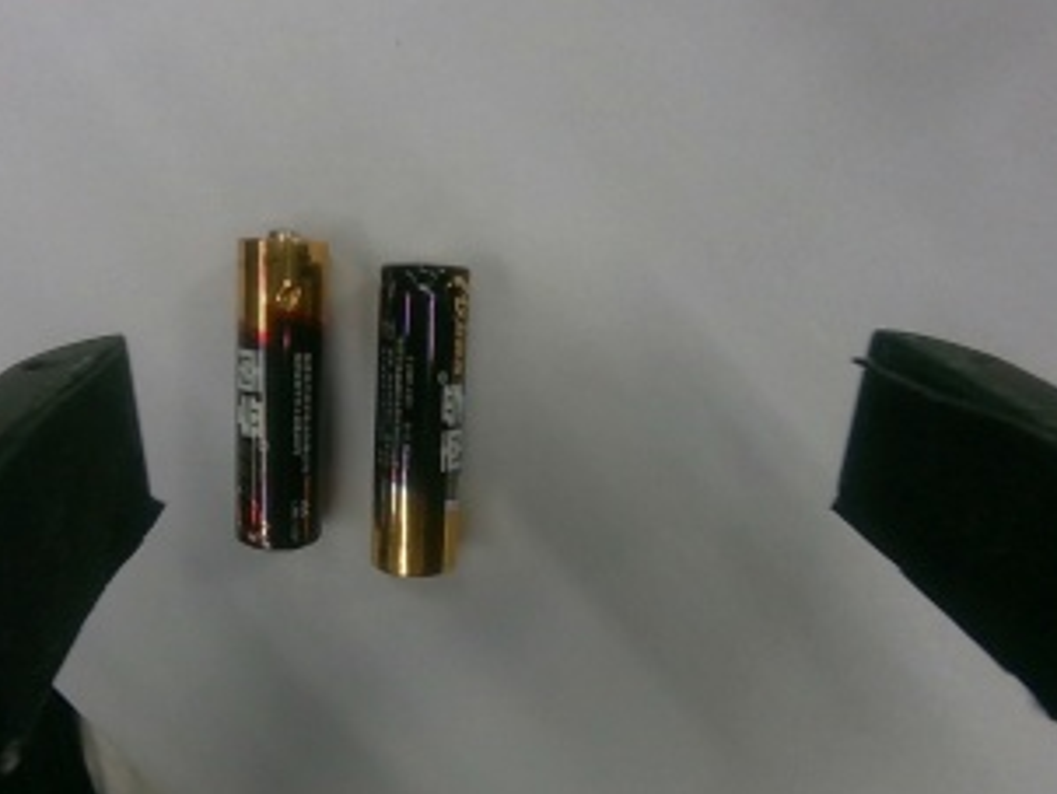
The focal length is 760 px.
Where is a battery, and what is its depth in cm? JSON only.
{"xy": [425, 288], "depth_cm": 11.5}
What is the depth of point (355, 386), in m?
0.129
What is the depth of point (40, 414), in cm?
7.3
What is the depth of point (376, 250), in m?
0.126
